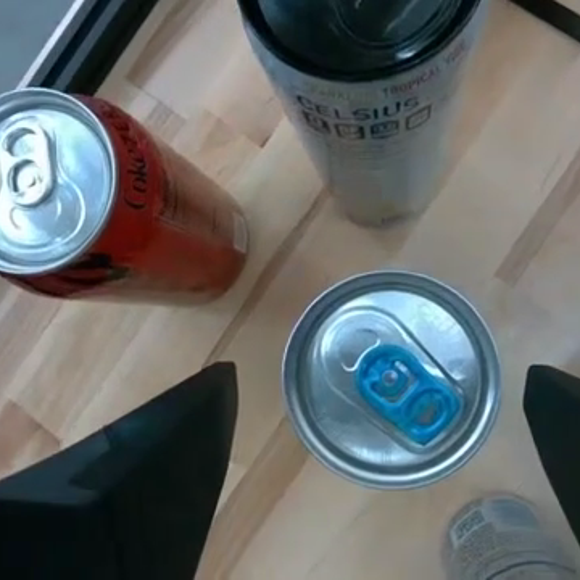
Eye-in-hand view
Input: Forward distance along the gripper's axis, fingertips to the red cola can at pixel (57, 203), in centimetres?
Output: 4.9
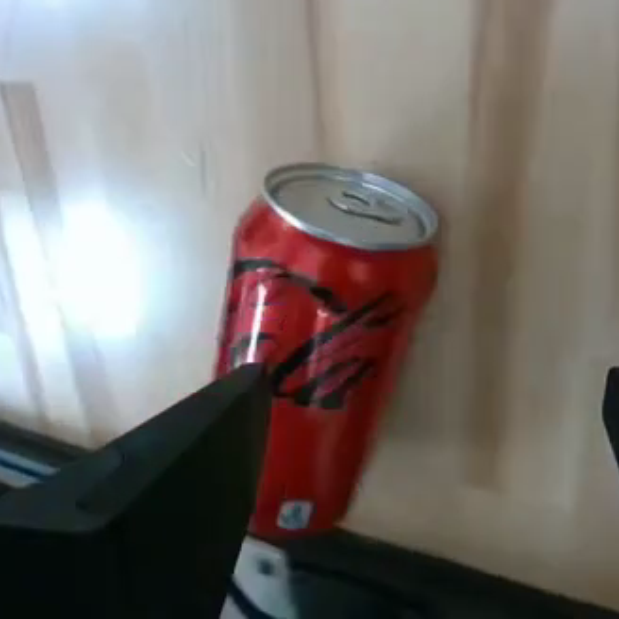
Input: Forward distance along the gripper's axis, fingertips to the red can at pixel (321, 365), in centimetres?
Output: 5.0
